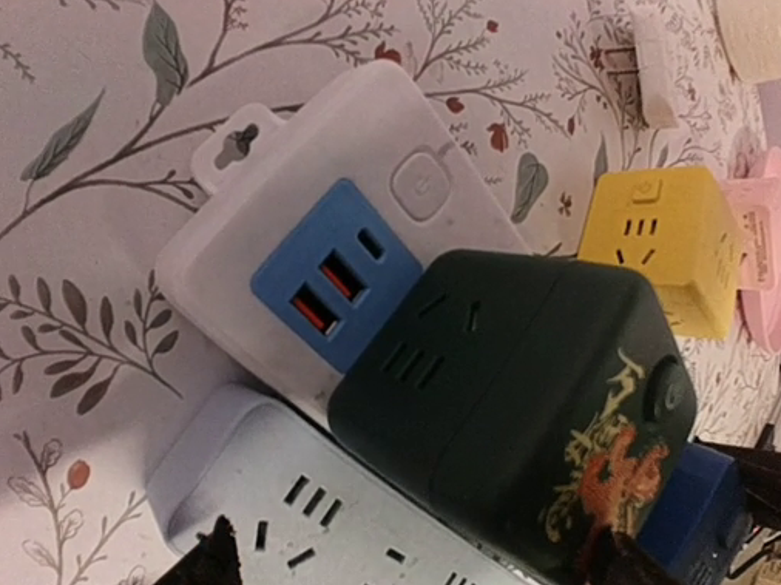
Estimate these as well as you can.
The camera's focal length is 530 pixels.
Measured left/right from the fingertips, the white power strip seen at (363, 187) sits 12 millimetres to the left.
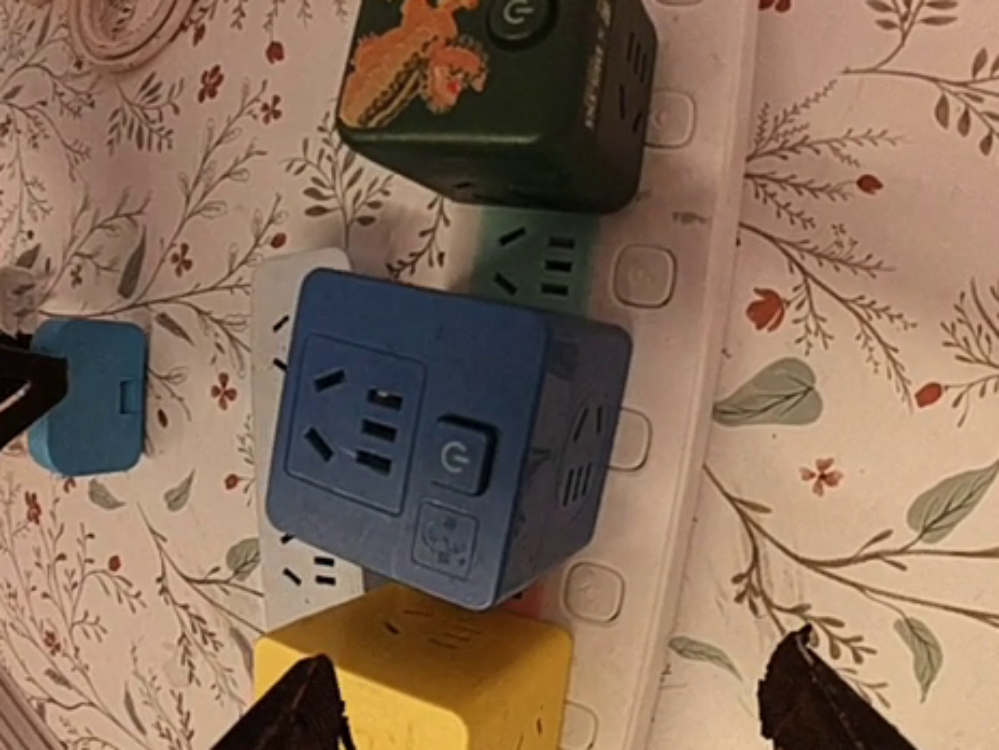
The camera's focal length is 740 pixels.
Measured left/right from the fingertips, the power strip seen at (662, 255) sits 29 millimetres to the right.
